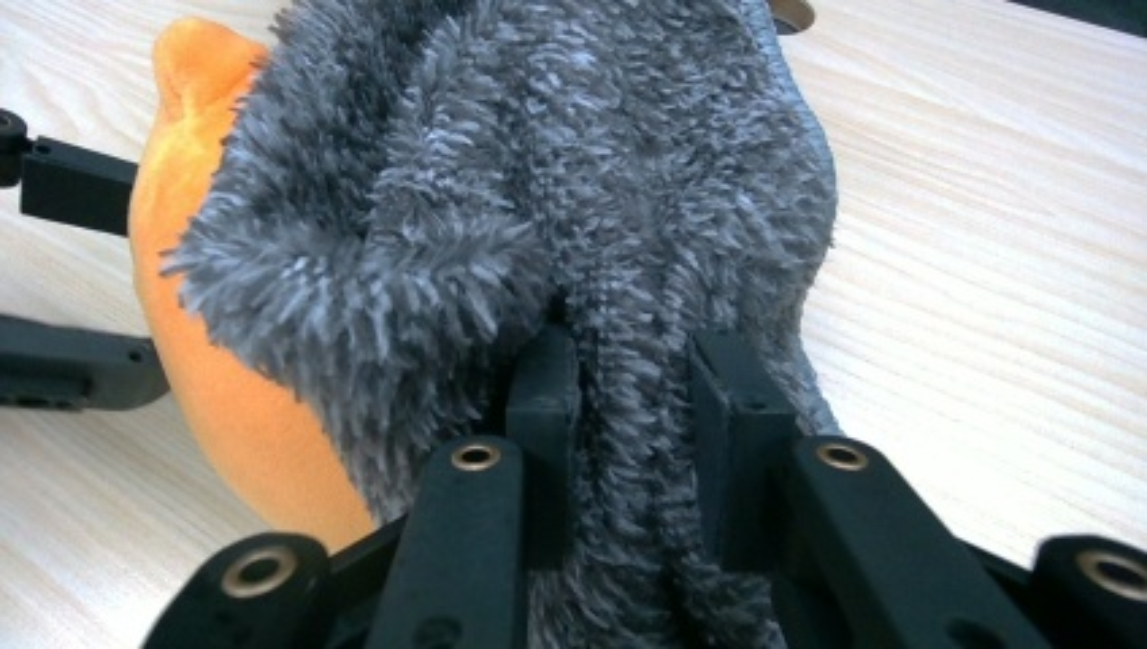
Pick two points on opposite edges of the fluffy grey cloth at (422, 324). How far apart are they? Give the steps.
Physical size ≈ 10.3 cm
Edges: (209, 324), (799, 324)
Size in the image = 799 - 209 = 590 px
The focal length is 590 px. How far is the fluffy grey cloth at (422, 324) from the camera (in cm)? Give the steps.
Distance from the camera = focal length × physical size / size in the image = 590 × 10.3 / 590 = 10.3 cm
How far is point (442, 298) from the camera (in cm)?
8.2
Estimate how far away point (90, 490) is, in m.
0.192
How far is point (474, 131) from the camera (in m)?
0.107
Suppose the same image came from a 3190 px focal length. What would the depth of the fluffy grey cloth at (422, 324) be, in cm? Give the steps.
Distance from the camera = focal length × physical size / size in the image = 3190 × 10.3 / 590 = 55.7 cm
